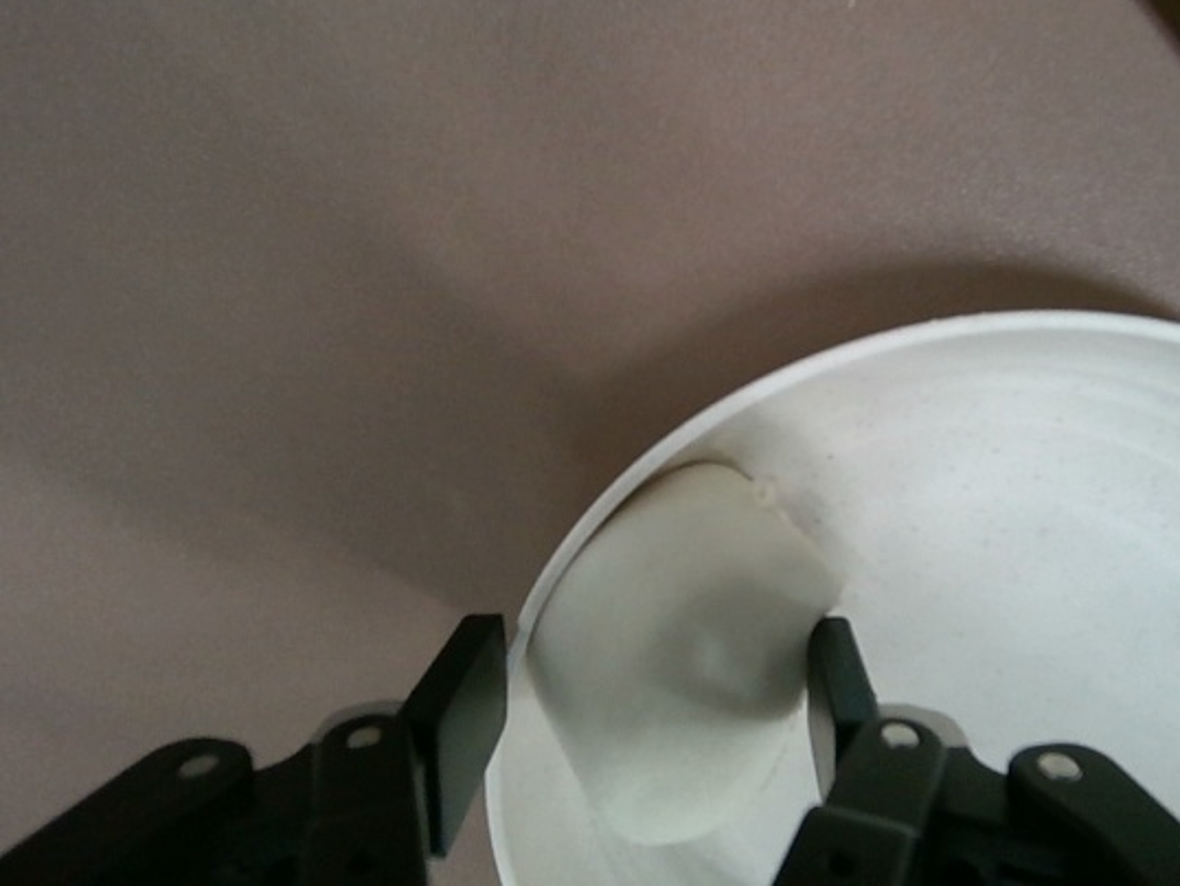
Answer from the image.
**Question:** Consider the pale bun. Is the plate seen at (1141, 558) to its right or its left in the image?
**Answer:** right

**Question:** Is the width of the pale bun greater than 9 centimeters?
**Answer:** no

